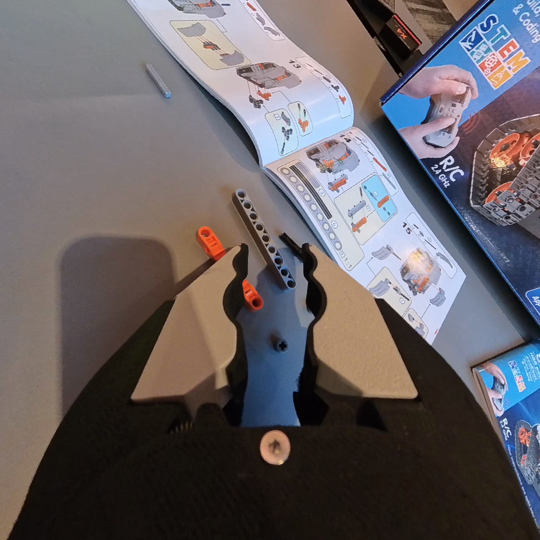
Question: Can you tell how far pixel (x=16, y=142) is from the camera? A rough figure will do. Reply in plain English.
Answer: The estimated depth of pixel (x=16, y=142) from the camera is 13 centimetres.

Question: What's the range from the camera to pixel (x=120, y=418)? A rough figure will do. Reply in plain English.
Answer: The distance from the camera to pixel (x=120, y=418) comes out to 6 centimetres.

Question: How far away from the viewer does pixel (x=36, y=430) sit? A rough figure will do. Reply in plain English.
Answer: From the viewpoint of this photo, pixel (x=36, y=430) is 10 centimetres away.

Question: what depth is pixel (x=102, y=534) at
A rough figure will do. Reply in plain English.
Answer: Pixel (x=102, y=534) sits 4 centimetres from the camera.

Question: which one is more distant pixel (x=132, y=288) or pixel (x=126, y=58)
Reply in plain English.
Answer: Of the pair pixel (x=132, y=288) and pixel (x=126, y=58), the one farther out is pixel (x=126, y=58).

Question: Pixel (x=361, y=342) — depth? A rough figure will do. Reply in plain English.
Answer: Along the camera's viewing axis, pixel (x=361, y=342) is 8 centimetres out.

